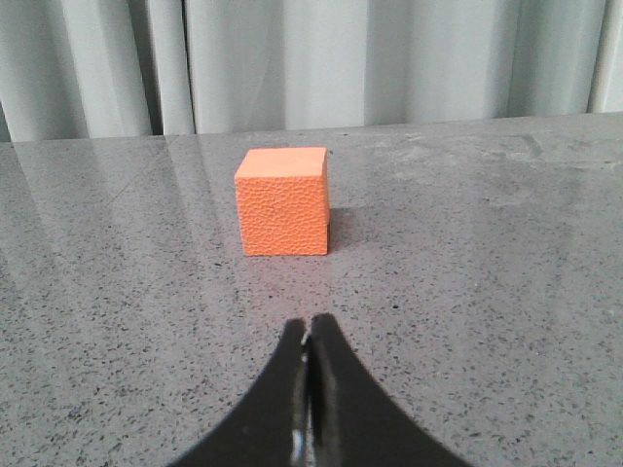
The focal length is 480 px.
Between the point at (185, 357) and the orange cube at (282, 200), the more distant from the lens is the orange cube at (282, 200).
Measured in 3D, the distance from the orange cube at (282, 200) to the point at (131, 435) is 17 cm.
The depth at the point at (363, 298) is 29 cm.
The distance from the camera to the point at (499, 151) is 53 cm.
